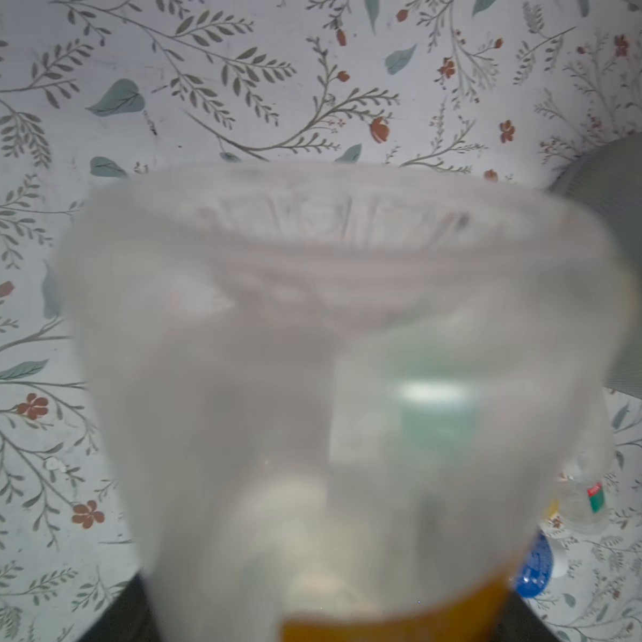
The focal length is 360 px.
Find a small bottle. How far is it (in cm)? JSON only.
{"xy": [585, 468], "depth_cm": 30.6}
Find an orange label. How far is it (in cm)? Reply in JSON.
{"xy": [460, 623], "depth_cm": 6.1}
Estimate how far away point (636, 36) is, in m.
0.33
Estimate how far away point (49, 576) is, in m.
0.24
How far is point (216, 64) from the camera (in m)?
0.23
